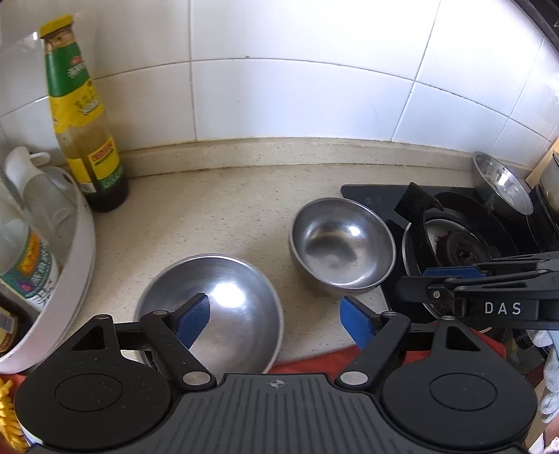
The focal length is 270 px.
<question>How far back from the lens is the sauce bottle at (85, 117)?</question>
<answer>~21.2 centimetres</answer>
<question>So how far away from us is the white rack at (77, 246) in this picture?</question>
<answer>~22.1 centimetres</answer>
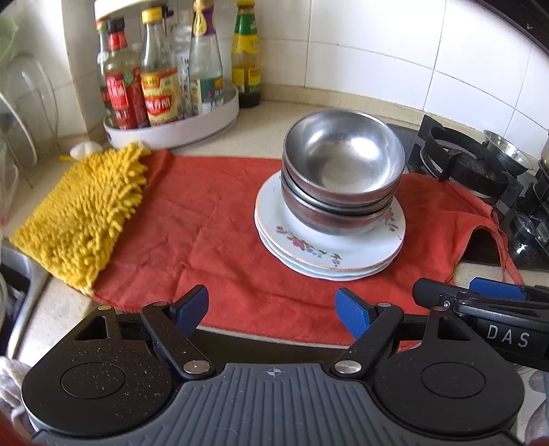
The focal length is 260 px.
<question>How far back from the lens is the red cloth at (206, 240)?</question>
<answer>~28.5 centimetres</answer>
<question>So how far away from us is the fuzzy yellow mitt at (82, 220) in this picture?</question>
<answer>~28.3 centimetres</answer>
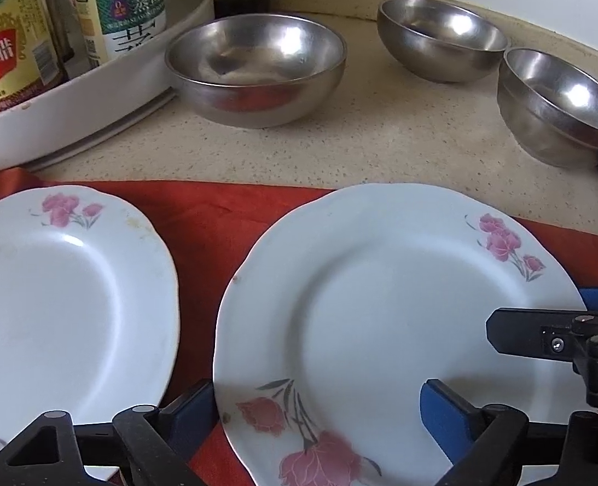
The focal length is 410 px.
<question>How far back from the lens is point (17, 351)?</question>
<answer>~15.4 centimetres</answer>
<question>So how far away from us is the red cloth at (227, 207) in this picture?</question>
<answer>~22.0 centimetres</answer>
